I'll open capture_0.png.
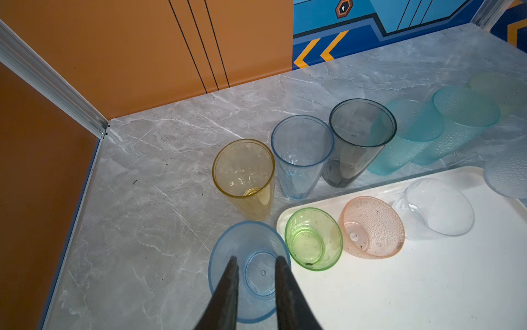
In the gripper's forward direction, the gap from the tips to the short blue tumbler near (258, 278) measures 12 centimeters.
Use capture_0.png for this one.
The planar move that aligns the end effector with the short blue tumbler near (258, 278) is 0 centimeters to the right and 20 centimeters down.
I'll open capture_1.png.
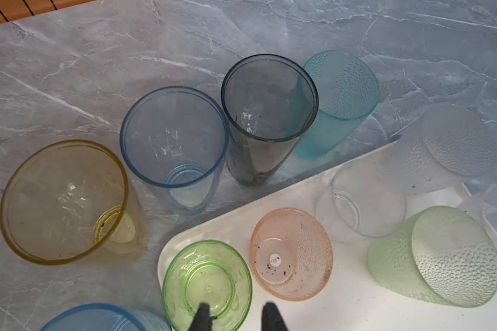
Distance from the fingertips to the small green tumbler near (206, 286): 23 centimeters.
